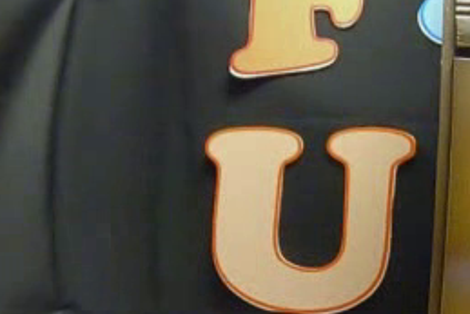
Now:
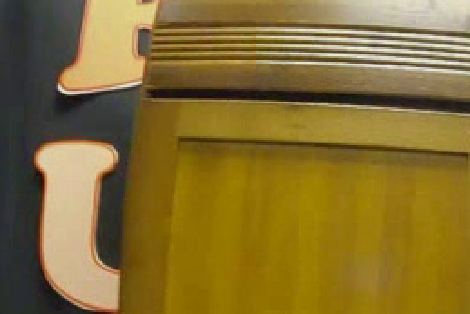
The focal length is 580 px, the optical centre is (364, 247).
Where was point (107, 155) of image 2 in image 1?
[293, 143]
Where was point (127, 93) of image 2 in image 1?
[314, 75]
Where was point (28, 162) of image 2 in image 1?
[196, 151]
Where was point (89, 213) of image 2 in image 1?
[271, 205]
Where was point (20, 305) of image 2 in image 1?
[185, 306]
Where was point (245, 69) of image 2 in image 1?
out of view
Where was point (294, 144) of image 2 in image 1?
out of view
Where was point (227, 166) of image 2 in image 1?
out of view
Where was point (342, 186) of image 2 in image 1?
out of view
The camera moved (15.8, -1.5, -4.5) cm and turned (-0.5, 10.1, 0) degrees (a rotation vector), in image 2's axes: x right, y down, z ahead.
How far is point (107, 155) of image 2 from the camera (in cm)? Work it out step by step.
In image 1: (293, 143)
Lens distortion: too large to triangulate
Estimated depth ≈ 85.3 cm
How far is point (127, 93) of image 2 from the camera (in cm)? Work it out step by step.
In image 1: (314, 75)
Lens distortion: too large to triangulate
Estimated depth ≈ 86.3 cm
